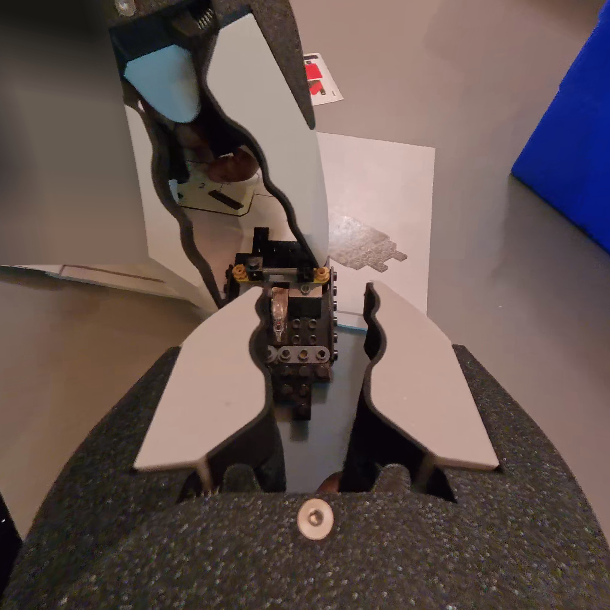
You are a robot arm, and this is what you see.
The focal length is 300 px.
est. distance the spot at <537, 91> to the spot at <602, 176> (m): 0.118
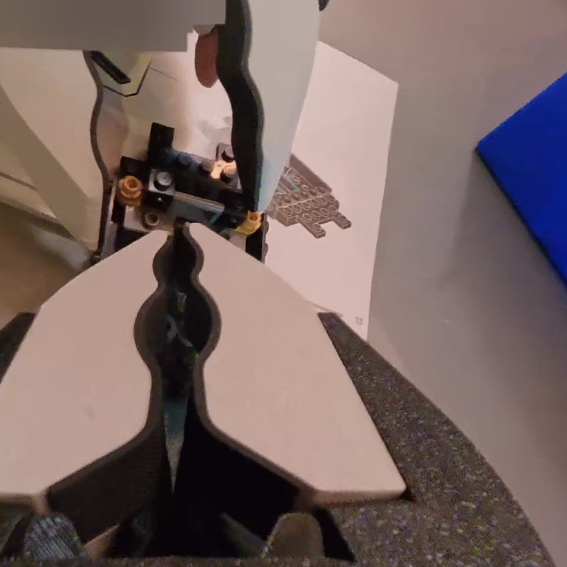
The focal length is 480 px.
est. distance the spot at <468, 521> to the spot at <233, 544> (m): 0.089
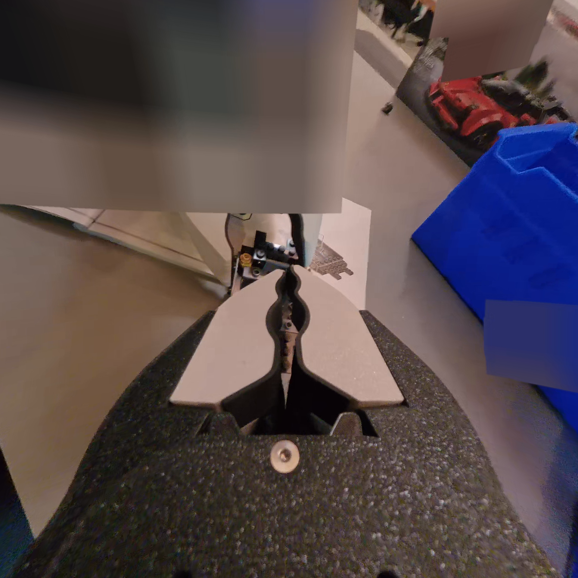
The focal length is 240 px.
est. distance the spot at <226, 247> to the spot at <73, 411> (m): 0.104
